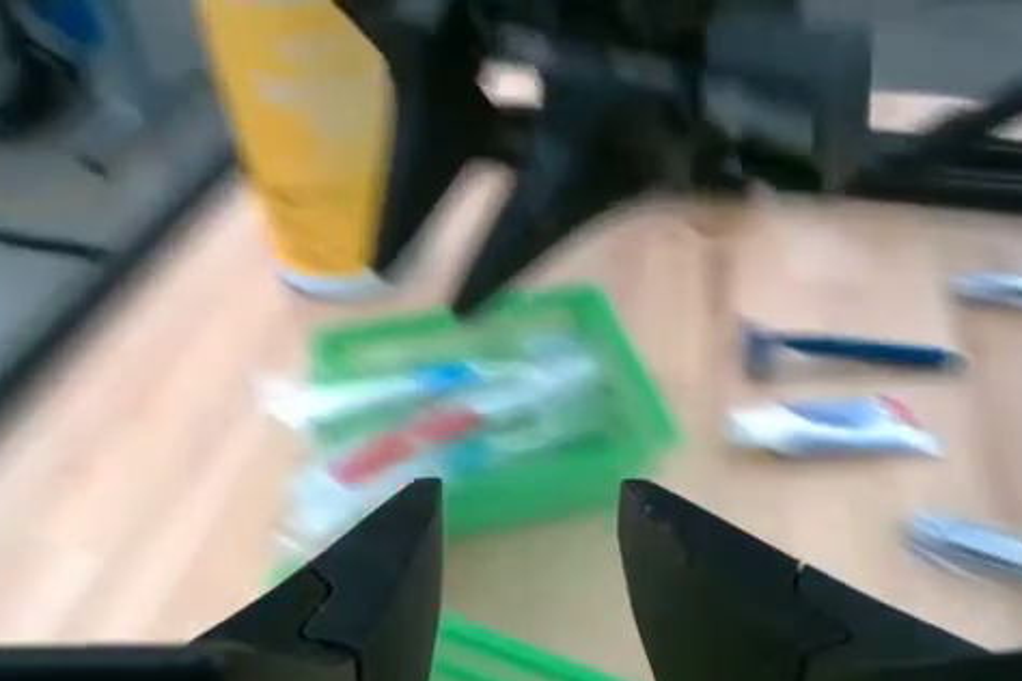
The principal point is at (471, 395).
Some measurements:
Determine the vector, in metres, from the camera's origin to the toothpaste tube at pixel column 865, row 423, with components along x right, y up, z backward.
(0.200, -0.015, -0.352)
